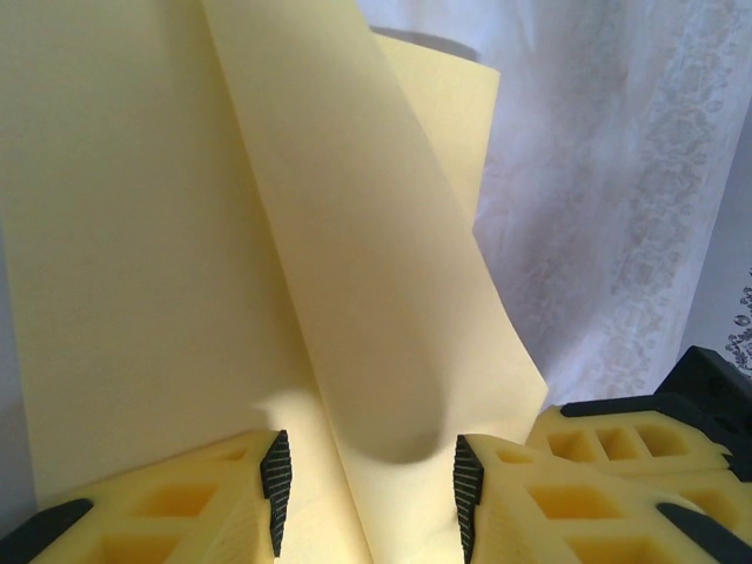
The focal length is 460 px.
**How far should the fingers shift up or down, in the wrist frame, to be in line with the yellow paper seen at x=421, y=363?**
Up: 1.0 cm

**Say whether the arm needs to shift left or right to align with the yellow paper seen at x=421, y=363.
a. right b. left**
a

**how far do the fingers have to go forward to get to the yellow paper seen at x=421, y=363**
1.8 cm

